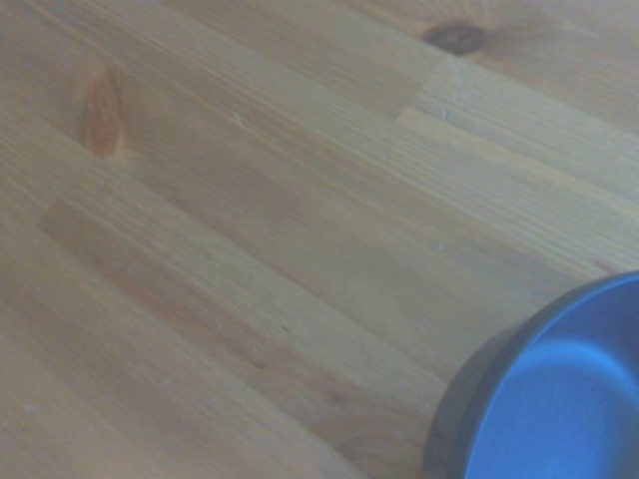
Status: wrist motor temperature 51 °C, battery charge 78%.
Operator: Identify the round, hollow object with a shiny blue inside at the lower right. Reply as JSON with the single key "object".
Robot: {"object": "bowl"}
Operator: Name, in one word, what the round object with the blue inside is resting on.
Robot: Table
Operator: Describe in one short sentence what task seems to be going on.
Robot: No task is clear, as nothing is seen being held or moved.
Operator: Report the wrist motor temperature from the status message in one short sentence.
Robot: The wrist motor temperature is 51 °C.
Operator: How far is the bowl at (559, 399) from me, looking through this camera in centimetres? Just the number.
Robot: 21.9
